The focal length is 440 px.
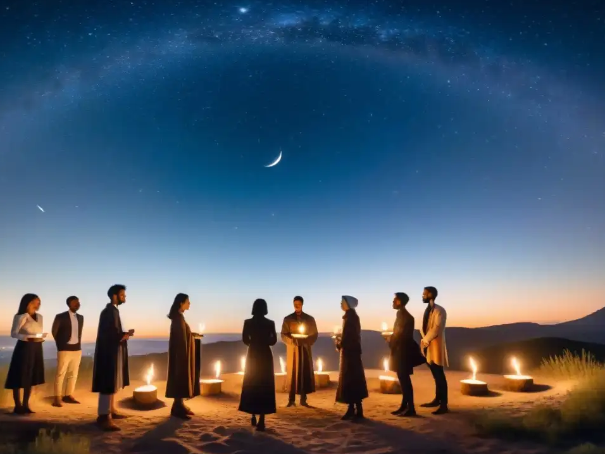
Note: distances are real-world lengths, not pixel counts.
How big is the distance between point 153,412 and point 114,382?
155 centimetres

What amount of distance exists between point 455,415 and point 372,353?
22838 mm

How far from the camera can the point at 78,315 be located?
1038 cm

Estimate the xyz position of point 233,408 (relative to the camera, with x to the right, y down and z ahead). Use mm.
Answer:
(-1574, 4131, 10048)

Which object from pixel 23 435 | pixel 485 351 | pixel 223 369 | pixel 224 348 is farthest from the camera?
pixel 224 348

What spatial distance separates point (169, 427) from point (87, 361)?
985 centimetres

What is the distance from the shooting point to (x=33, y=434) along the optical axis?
725 cm

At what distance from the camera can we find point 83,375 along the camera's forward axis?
529 inches

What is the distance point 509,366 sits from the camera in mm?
18063

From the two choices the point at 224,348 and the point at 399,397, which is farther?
the point at 224,348

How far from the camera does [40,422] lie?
7.76 m

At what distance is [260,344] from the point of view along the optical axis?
8318mm

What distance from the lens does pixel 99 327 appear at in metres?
8.44

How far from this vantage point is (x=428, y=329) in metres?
9.71

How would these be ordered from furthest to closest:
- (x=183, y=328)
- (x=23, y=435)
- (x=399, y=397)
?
(x=399, y=397), (x=183, y=328), (x=23, y=435)

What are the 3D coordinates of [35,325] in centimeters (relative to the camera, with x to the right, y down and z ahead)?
(-553, 204, 913)

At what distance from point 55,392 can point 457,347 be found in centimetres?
2639

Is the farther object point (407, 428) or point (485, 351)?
point (485, 351)

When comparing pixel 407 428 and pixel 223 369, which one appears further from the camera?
pixel 223 369

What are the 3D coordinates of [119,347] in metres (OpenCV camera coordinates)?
(-3.54, 2.33, 8.52)

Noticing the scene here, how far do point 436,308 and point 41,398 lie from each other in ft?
30.5

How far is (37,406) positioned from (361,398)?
6894 millimetres

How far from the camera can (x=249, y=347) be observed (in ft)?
27.4
